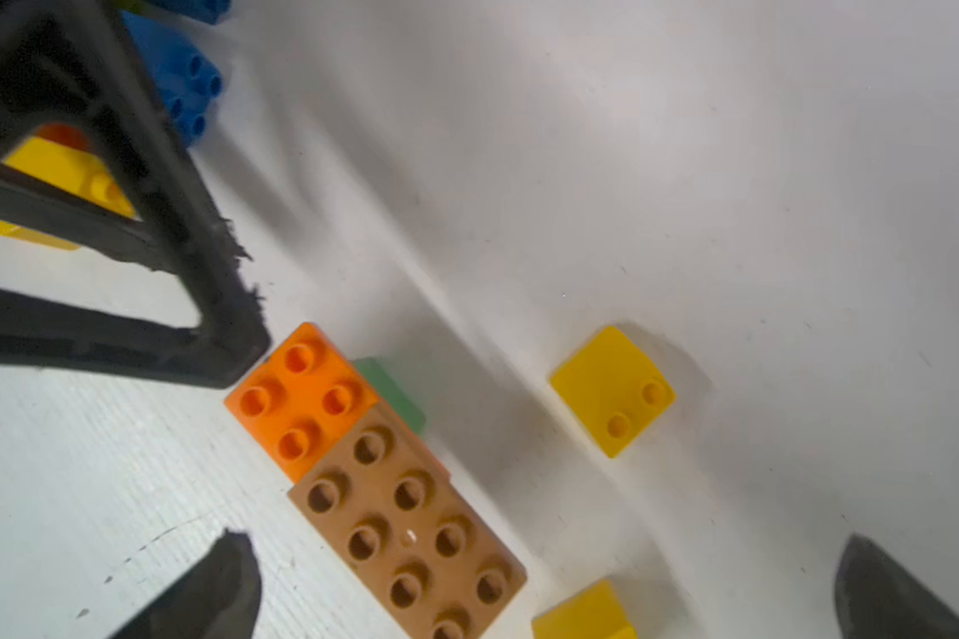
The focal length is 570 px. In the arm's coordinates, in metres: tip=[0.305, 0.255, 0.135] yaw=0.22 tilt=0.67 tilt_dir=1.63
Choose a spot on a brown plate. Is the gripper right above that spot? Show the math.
Brown plate: pixel (407, 534)
Spot straight below the gripper: (495, 452)
Offset right in the picture ≈ -0.027 m
Offset up in the picture ≈ -0.011 m
Picture right, in the arm's axes = (cos(yaw), sin(yaw)) = (cos(0.22), sin(0.22)) = (0.976, 0.218)
Picture up, in the arm's axes = (-sin(yaw), cos(yaw)) = (-0.218, 0.976)
Move = offset right × picture right + offset up × picture up = -0.027 × (0.976, 0.218) + (-0.011) × (-0.218, 0.976) = (-0.024, -0.017) m
Goal = tip + move = (0.305, 0.255) + (-0.024, -0.017) = (0.281, 0.238) m
Distance to move = √((-0.024)² + (-0.017)²) = 0.029 m
Lined up (within 0.02 m)? 0.029 ≥ 0.02, so no
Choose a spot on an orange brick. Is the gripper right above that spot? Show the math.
Orange brick: pixel (302, 396)
Spot straight below the gripper: (495, 452)
Offset right in the picture ≈ -0.061 m
Offset up in the picture ≈ 0.022 m
Picture right, in the arm's axes = (cos(yaw), sin(yaw)) = (cos(0.22), sin(0.22)) = (0.976, 0.218)
Picture up, in the arm's axes = (-sin(yaw), cos(yaw)) = (-0.218, 0.976)
Move = offset right × picture right + offset up × picture up = -0.061 × (0.976, 0.218) + 0.022 × (-0.218, 0.976) = (-0.064, 0.008) m
Goal = tip + move = (0.305, 0.255) + (-0.064, 0.008) = (0.241, 0.263) m
Distance to move = √((-0.064)² + 0.008²) = 0.064 m
Lined up (within 0.02 m)? 0.064 ≥ 0.02, so no
